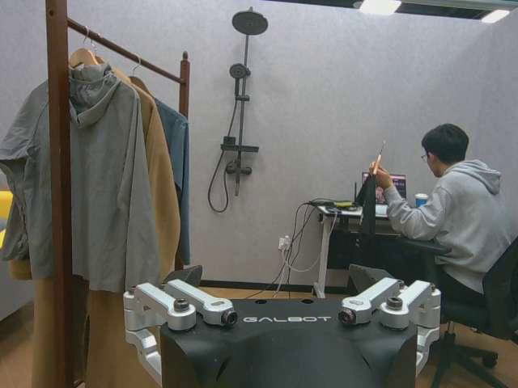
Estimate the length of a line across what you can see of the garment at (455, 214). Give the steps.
Physical size ≈ 39.0 cm
Edges: (435, 239), (493, 170)
Size in the image = √((493 - 435)² + (239 - 170)²) = 90 px
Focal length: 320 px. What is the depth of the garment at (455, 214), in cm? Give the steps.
Depth = focal length × physical size / size in the image = 320 × 39.0 / 90 = 138.7 cm
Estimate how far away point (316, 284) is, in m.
2.421
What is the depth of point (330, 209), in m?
2.030
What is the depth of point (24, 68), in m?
2.259
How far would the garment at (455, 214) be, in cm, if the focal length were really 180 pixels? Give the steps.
Depth = focal length × physical size / size in the image = 180 × 39.0 / 90 = 78.0 cm
